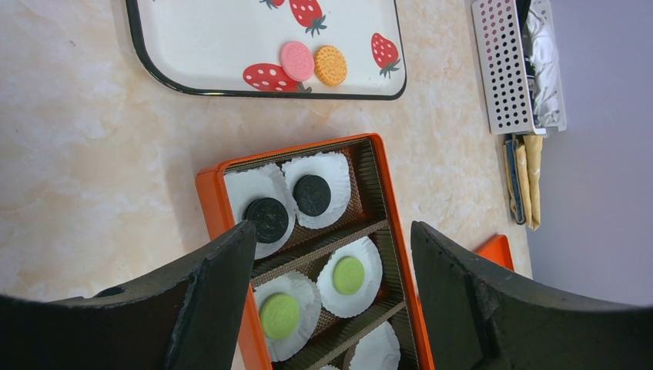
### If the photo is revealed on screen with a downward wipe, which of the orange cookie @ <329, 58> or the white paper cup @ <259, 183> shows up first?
the orange cookie

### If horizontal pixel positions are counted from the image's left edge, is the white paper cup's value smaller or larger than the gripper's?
smaller

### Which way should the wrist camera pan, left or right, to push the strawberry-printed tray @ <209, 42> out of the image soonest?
right

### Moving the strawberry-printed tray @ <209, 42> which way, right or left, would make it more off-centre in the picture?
left

